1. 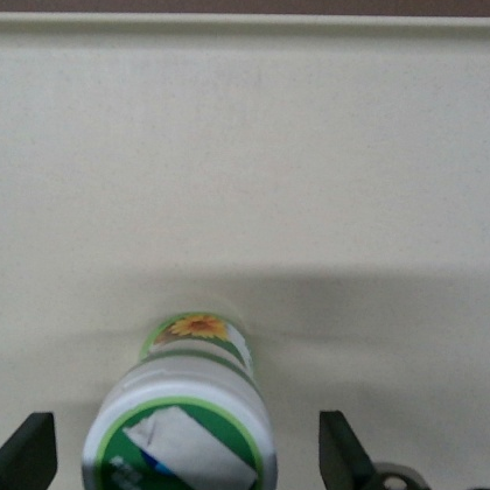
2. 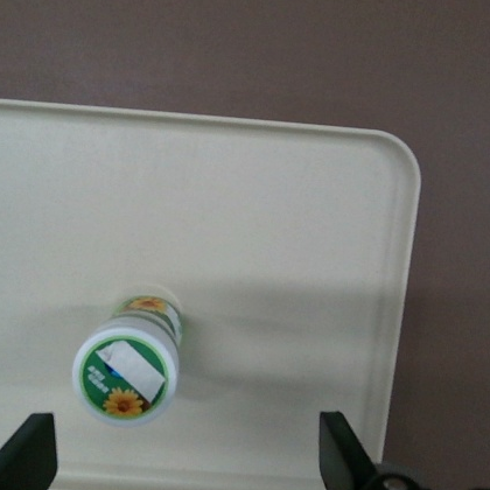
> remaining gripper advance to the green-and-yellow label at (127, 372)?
Approximately 70 mm.
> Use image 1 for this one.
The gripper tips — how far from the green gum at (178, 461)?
Something like 38 mm.
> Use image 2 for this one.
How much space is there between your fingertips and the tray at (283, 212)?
Around 179 mm, I'd say.
